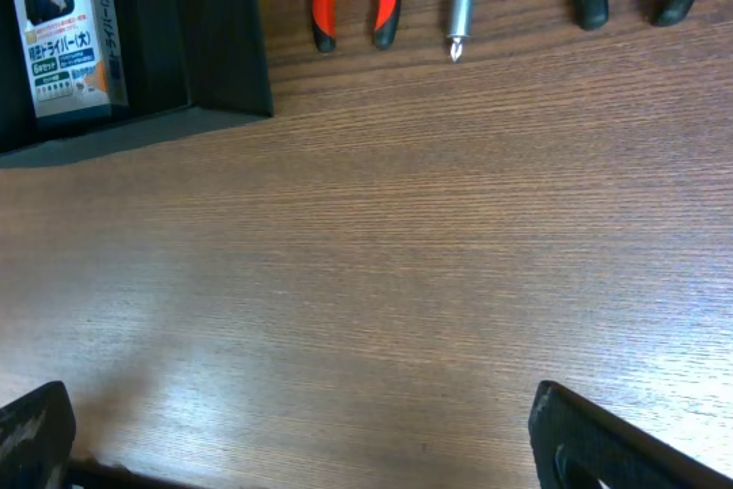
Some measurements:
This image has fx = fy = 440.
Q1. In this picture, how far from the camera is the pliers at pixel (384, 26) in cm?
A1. The image puts the pliers at pixel (384, 26) at a depth of 24 centimeters.

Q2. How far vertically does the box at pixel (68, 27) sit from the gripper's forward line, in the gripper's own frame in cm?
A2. In the tool frame, the up-or-down offset from the tool line to the box at pixel (68, 27) is 8 centimeters up.

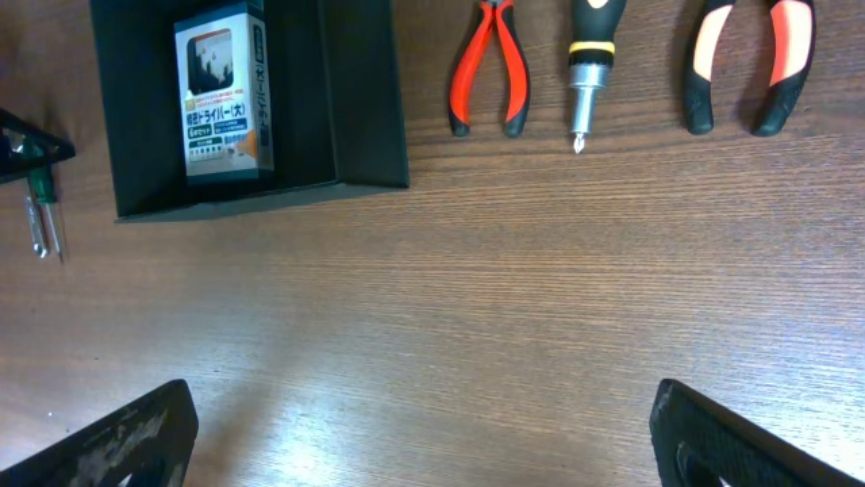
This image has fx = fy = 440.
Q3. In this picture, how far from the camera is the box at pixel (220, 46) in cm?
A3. The image puts the box at pixel (220, 46) at a depth of 34 centimeters.

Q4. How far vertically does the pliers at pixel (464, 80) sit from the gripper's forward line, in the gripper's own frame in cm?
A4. In the tool frame, the up-or-down offset from the tool line to the pliers at pixel (464, 80) is 5 centimeters up.

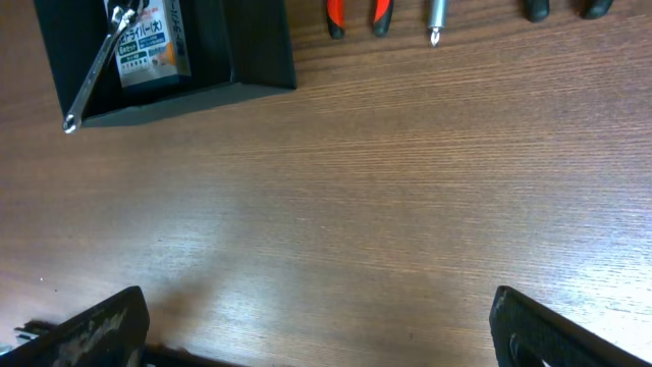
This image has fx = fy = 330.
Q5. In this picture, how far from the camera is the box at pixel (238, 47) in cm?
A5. The image puts the box at pixel (238, 47) at a depth of 22 centimeters.

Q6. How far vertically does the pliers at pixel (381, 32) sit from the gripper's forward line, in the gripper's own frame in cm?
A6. In the tool frame, the up-or-down offset from the tool line to the pliers at pixel (381, 32) is 7 centimeters up.

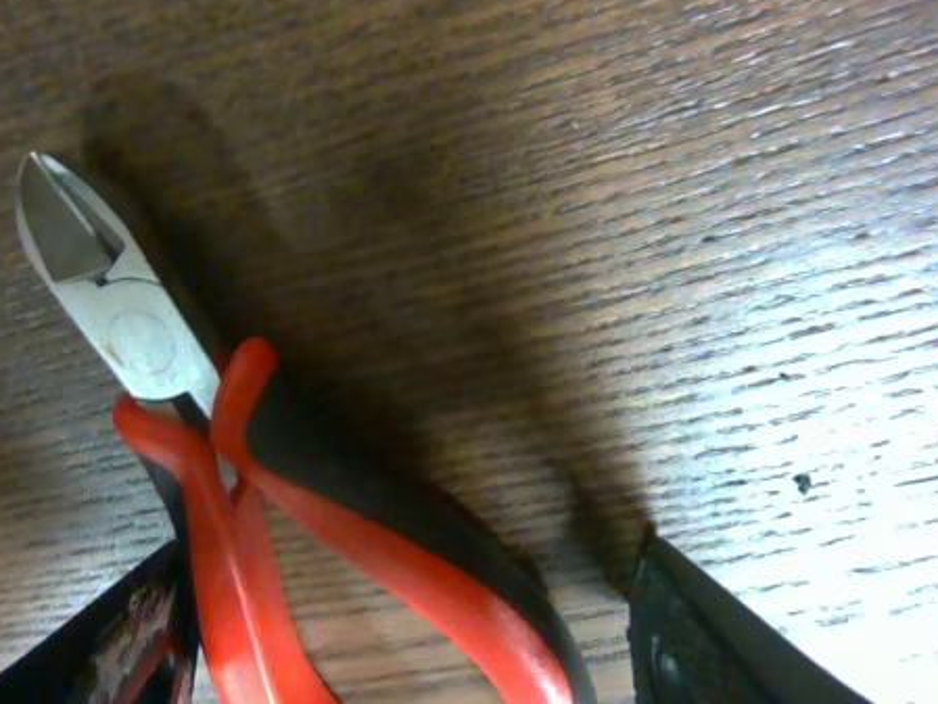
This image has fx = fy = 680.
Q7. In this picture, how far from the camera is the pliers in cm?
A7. The image puts the pliers at a depth of 8 centimeters.

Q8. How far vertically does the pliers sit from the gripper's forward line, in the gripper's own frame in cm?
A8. In the tool frame, the up-or-down offset from the tool line to the pliers is 2 centimeters up.

